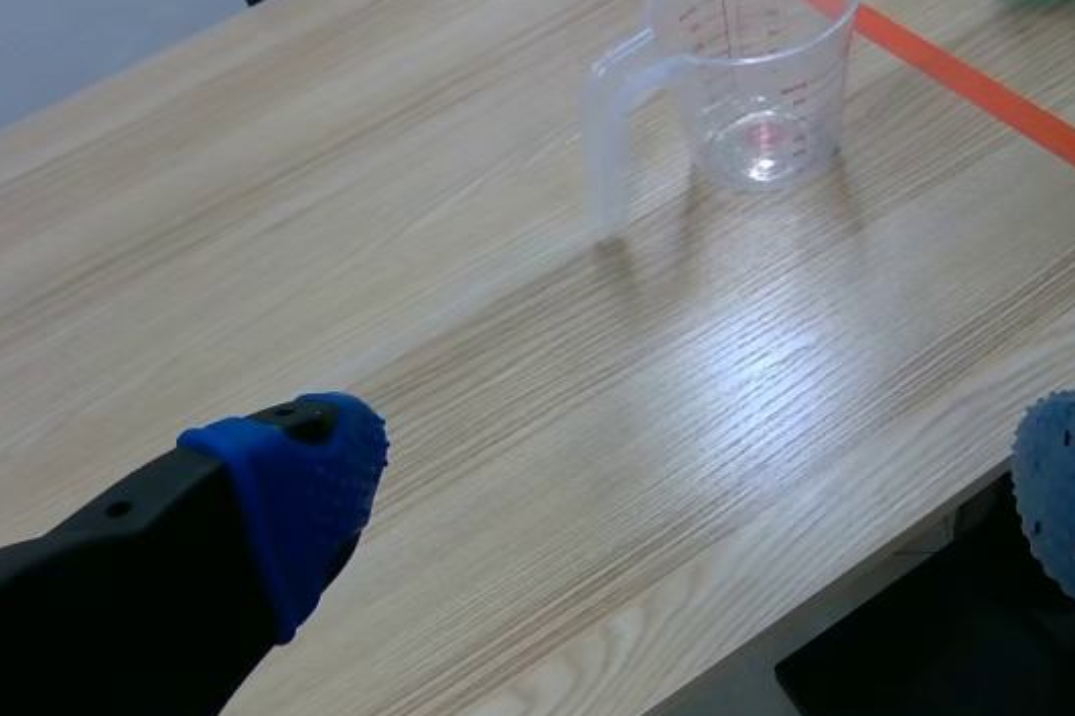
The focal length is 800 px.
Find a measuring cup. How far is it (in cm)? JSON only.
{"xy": [763, 112], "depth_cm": 34.6}
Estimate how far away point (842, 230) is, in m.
0.37
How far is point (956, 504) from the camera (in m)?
0.30
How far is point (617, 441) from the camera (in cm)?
33.3
